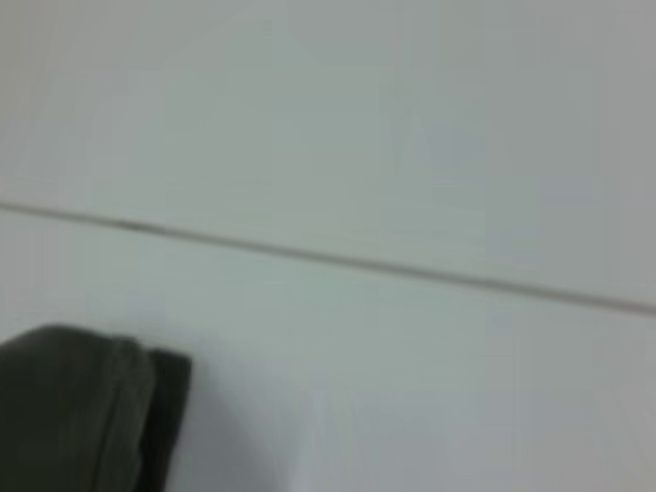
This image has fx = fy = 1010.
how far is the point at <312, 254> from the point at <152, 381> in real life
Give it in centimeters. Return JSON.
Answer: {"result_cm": 7.4}
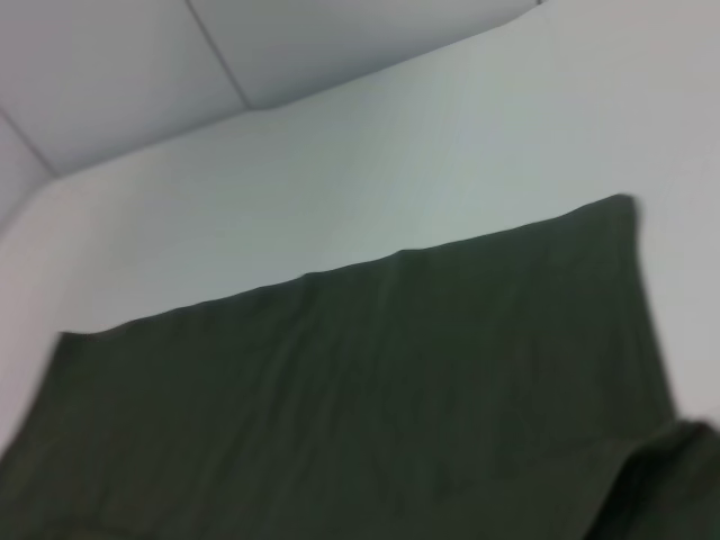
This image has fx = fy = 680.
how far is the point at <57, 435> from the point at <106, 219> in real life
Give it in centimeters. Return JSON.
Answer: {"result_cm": 37.5}
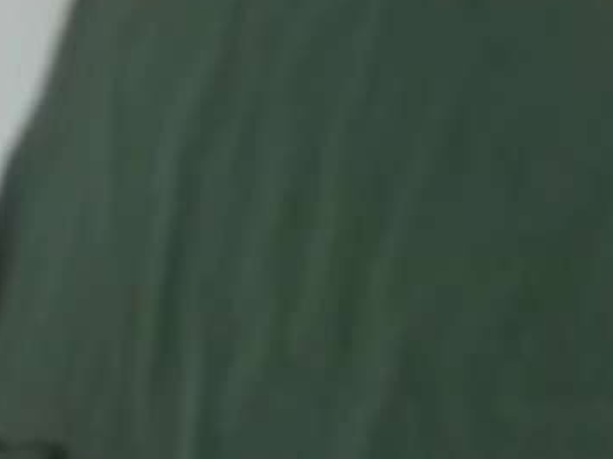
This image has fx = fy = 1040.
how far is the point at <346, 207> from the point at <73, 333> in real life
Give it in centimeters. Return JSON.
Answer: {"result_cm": 14.9}
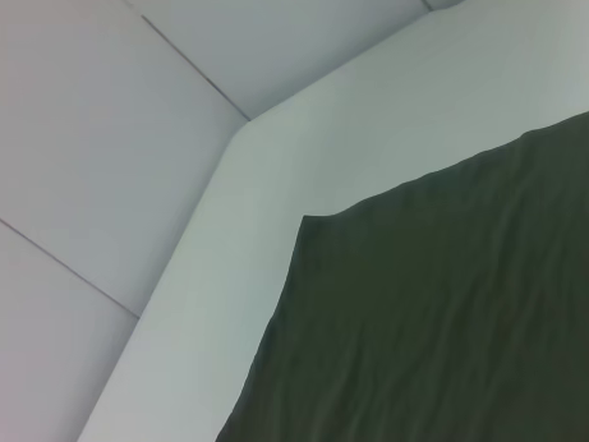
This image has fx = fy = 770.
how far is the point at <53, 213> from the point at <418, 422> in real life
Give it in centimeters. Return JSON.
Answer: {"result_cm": 61.8}
